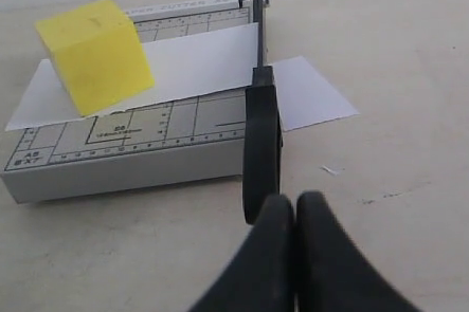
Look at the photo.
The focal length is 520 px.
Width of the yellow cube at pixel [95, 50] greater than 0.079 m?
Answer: No.
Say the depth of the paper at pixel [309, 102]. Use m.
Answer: 0.449
